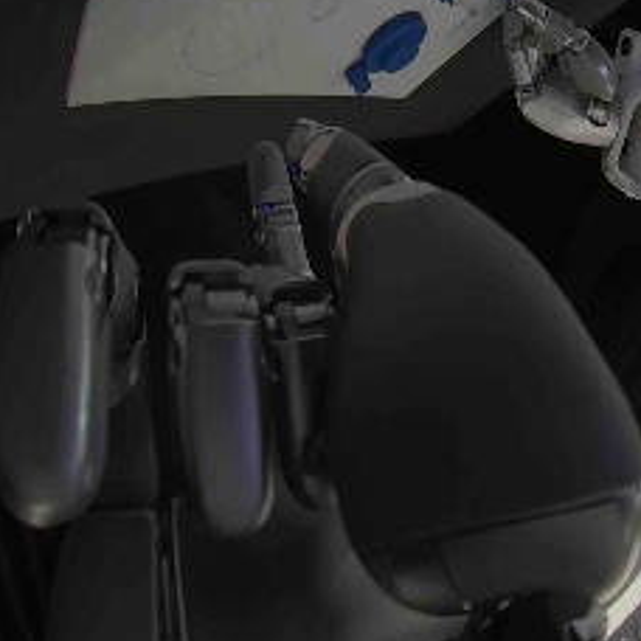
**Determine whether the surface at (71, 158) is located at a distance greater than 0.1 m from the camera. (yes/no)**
Yes

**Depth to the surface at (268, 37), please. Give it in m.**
0.214

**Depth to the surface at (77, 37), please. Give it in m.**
0.143

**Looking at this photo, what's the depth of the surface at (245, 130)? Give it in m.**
0.332

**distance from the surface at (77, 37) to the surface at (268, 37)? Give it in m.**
0.120

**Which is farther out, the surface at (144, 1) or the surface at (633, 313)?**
surface at (633, 313)

